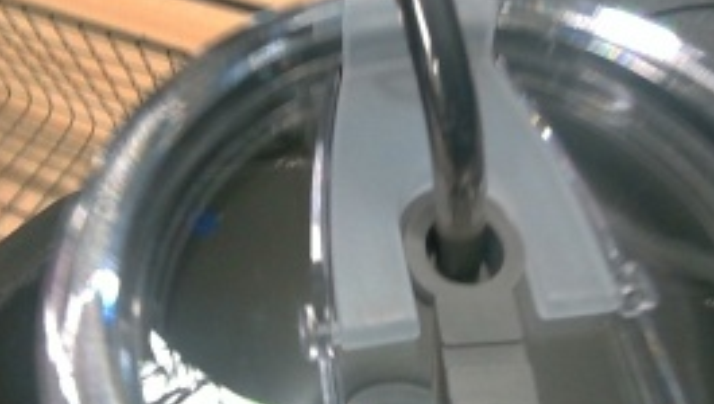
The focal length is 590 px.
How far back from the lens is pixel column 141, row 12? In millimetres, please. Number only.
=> 341
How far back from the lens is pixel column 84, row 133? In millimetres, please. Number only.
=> 289
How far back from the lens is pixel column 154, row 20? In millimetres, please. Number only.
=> 337
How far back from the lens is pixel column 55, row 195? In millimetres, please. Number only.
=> 269
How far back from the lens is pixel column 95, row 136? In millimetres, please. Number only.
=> 288
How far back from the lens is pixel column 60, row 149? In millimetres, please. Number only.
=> 284
